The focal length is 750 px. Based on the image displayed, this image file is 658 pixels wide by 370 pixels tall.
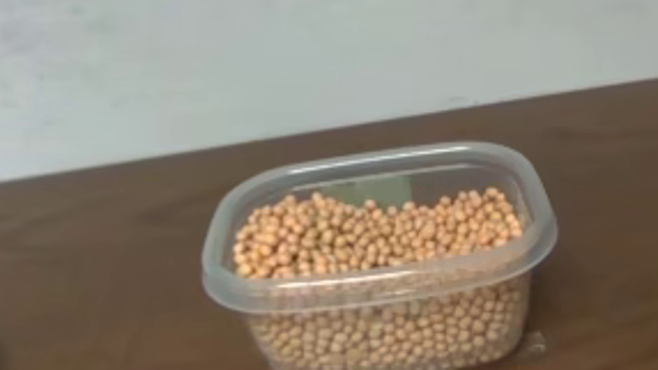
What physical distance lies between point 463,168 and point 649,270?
0.379 feet

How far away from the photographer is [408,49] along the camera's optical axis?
602mm

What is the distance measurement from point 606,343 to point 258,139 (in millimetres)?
365

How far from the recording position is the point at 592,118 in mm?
564

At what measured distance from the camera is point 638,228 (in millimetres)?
424

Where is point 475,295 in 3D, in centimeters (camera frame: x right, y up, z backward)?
(6.3, -4.7, -31.3)

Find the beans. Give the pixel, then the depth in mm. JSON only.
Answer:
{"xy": [364, 233], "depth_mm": 367}

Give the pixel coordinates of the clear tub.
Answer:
[212,251]

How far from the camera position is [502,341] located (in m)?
0.337

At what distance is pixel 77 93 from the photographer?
613 millimetres

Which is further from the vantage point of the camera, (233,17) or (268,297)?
(233,17)

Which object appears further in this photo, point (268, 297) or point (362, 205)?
point (362, 205)

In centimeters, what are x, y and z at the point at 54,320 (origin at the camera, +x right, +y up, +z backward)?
(-16.0, -8.0, -45.1)

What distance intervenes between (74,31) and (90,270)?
0.659ft

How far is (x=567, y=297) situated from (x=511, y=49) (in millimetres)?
281

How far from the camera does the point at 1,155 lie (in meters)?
0.636

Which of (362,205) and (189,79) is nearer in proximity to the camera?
(362,205)

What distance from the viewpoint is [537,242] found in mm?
306

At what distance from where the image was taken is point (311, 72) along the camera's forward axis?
610 millimetres
